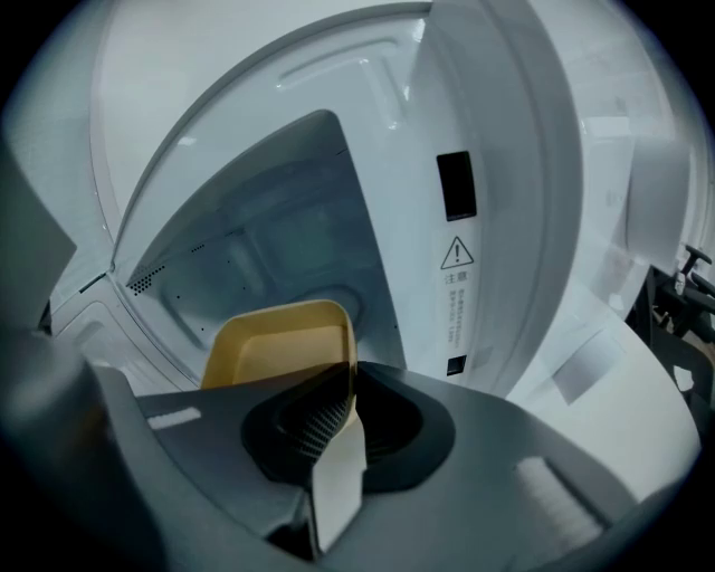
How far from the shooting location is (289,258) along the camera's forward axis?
339 millimetres

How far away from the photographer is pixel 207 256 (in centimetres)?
23.3

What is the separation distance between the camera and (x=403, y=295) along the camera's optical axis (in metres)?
0.072

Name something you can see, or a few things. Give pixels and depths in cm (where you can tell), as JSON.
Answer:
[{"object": "shallow yellow plastic container", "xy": [279, 342]}, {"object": "open white microwave", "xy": [268, 240], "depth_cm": 32.2}]

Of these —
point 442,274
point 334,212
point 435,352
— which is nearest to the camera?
point 442,274

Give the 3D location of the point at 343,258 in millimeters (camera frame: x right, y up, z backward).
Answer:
(-29, 50, -328)

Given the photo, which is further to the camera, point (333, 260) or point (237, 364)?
point (333, 260)

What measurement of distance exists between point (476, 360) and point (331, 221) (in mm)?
292

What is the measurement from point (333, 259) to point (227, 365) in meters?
0.249

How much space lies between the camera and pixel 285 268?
35.1 cm

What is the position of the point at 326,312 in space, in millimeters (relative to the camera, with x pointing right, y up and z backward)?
(-28, -25, -144)

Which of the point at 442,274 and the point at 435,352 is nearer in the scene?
the point at 442,274

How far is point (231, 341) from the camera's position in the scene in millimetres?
152

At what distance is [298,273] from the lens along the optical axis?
352 mm

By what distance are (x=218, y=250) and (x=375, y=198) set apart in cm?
33.4

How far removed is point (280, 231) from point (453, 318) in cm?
33.2

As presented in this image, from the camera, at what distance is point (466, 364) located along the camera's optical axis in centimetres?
9.5

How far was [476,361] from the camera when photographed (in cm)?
9.2
